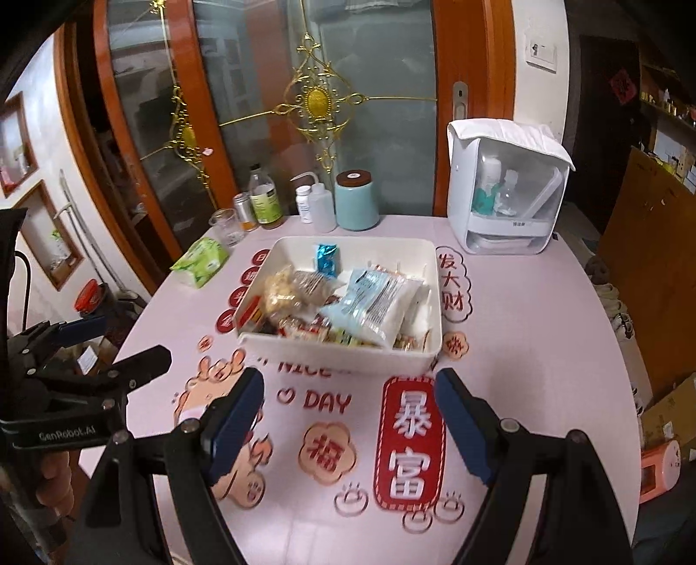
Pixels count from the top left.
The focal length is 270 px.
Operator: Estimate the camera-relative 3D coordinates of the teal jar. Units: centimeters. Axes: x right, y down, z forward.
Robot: (1.8, -23.3, 58.9)
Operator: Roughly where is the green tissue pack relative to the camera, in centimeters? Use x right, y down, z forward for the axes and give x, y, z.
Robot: (-36.0, -10.9, 60.0)
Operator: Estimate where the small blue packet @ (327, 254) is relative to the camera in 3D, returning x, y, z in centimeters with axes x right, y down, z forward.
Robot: (-4.1, -8.7, 50.6)
